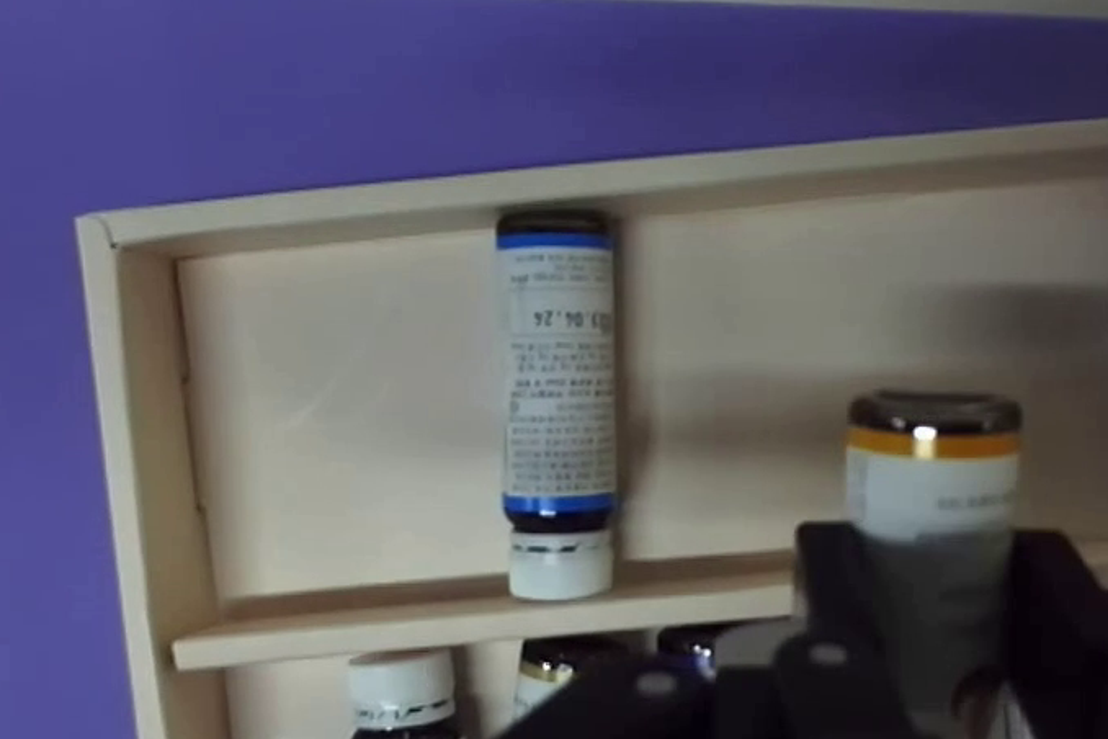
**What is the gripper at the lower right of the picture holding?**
It is holding a dark bottle with a white label and an orange band.

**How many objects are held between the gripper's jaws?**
Just one.

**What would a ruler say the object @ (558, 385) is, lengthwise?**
7.8 centimetres

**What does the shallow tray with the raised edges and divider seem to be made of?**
It seems to be made of light-coloured wood.

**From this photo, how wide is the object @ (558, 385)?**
2.2 centimetres

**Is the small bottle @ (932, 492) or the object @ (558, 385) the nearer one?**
the small bottle

